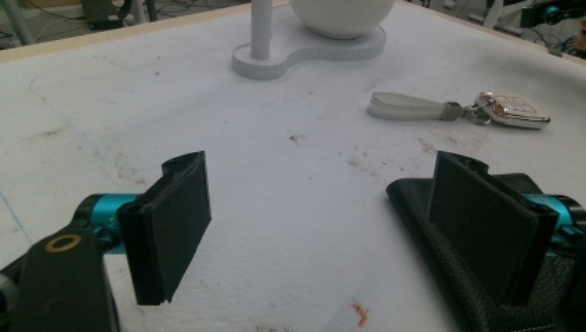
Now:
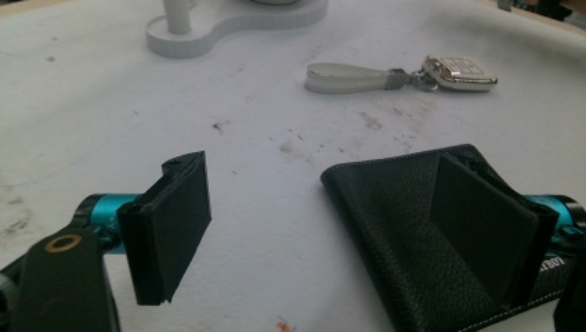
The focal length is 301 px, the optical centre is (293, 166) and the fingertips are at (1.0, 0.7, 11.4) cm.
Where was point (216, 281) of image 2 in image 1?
[298, 264]
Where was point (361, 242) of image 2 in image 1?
[426, 245]
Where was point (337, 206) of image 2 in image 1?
[402, 215]
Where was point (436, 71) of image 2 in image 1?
[489, 107]
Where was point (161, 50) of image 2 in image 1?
[244, 72]
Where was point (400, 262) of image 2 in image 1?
[461, 263]
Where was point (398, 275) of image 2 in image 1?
[461, 275]
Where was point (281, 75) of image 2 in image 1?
[345, 100]
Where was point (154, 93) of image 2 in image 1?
[239, 107]
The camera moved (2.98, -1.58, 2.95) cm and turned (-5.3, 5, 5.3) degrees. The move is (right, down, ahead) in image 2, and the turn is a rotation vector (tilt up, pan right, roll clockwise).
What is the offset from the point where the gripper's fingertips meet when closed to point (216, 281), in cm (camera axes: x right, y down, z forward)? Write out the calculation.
In image 1: (298, 264)
Lens distortion: small
Corrected for the turn = (298, 264) rotated by (5.3, -5, -5.3) degrees = (279, 234)
Shift in x = 279 - 216 = 63 px
Pixels from centre = 279 - 293 = -14 px
Depth = (focal length * move right - pixels from centre * move ahead) / shift = (301 * 2.98 - (-14) * 2.95) / 63 = (896.98 - (-41.3)) / 63 = 938.28 / 63 = 14.9 cm
Right of the camera = (x - centre x) * depth / focal length = (216 - 293) * 14.9 / 301 = -3.8 cm
Down from the camera = (y - centre y) * depth / focal length = (281 - 166) * 14.9 / 301 = 5.7 cm
Offset = (right, down, depth) - fingertips = (-3.8, 5.7, 14.9) - (1.0, 0.7, 11.4) = (-4.8, 5.0, 3.5) cm
Between the fingers? no
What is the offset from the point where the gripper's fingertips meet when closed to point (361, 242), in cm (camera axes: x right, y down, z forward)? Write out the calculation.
In image 1: (426, 245)
Lens distortion: small
Corrected for the turn = (426, 245) rotated by (5.3, -5, -5.3) degrees = (399, 203)
Shift in y = 203 - 242 = -39 px
Pixels from centre = 203 - 166 = 37 px
Depth = (focal length * move down - pixels from centre * move ahead) / shift = (301 * (-1.58) - 37 * 2.95) / (-39) = (-475.58 - 109.15) / (-39) = -584.73 / (-39) = 15.0 cm
Right of the camera = (x - centre x) * depth / focal length = (361 - 293) * 15.0 / 301 = 3.4 cm
Down from the camera = (y - centre y) * depth / focal length = (242 - 166) * 15.0 / 301 = 3.8 cm
Offset = (right, down, depth) - fingertips = (3.4, 3.8, 15.0) - (1.0, 0.7, 11.4) = (2.4, 3.1, 3.6) cm
Between the fingers? no
